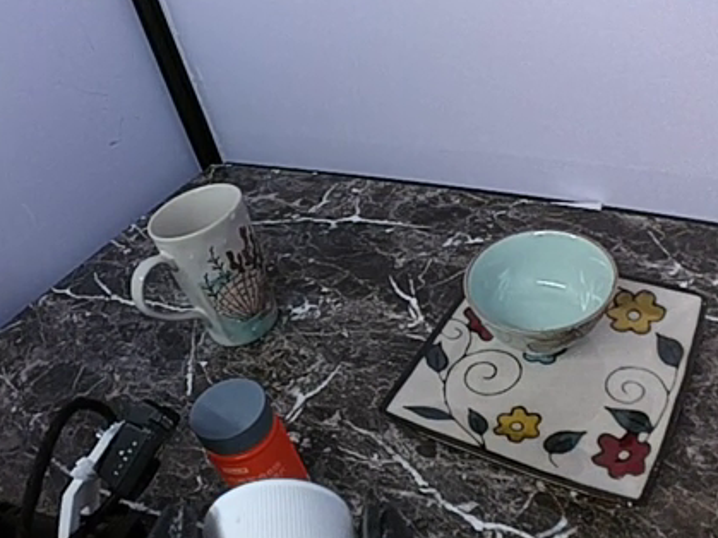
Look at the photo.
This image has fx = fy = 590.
**Question:** If the grey cap @ (230, 415) must leave the photo by the nearest side, which way does it travel, right or left?
**Answer:** left

**Question:** Where should a robot be, right or left of the grey cap @ (230, 415), to pull it away from the side edge of the picture it's nearest?
**Answer:** right

